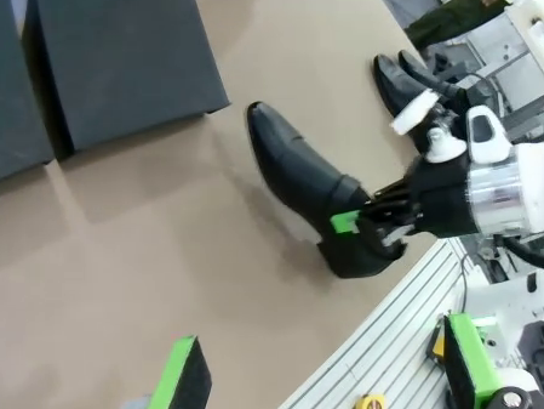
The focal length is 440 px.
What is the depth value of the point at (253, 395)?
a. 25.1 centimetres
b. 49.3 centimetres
b
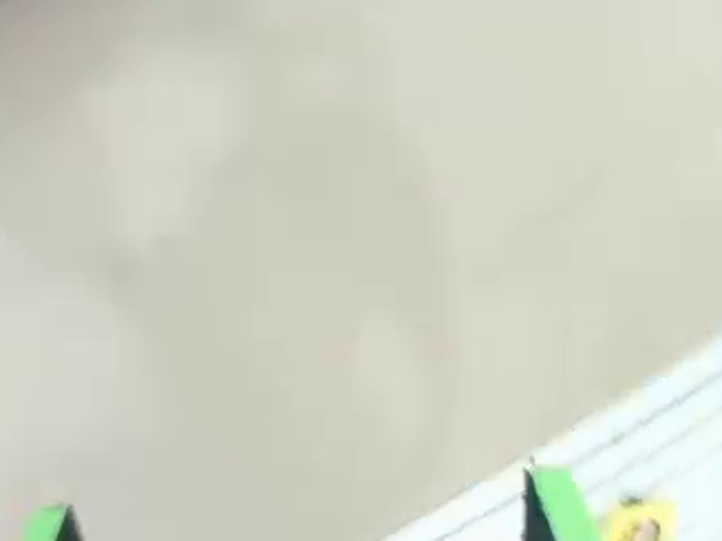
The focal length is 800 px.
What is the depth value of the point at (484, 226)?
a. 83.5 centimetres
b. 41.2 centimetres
b
